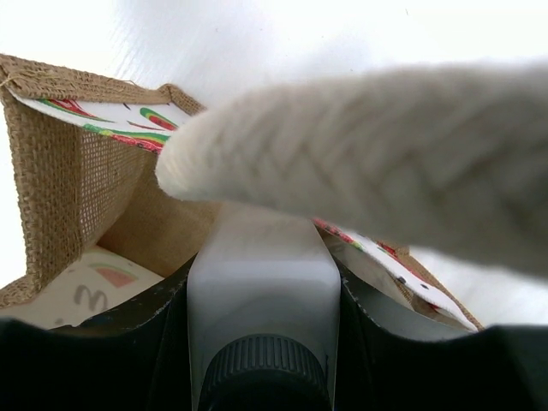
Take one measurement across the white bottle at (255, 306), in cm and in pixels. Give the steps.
Physical span ≈ 4.3 cm
Endpoints: (187, 306), (338, 306)
Span in pixels = 338 - 187 = 151 px
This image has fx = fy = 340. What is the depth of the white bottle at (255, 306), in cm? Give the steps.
Depth = focal length × physical span / span in pixels = 340 × 4.3 / 151 = 9.7 cm
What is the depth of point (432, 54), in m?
0.229
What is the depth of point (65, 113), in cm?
9.1
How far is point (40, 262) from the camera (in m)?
0.102
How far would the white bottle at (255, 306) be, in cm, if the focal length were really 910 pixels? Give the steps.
Depth = focal length × physical span / span in pixels = 910 × 4.3 / 151 = 25.9 cm
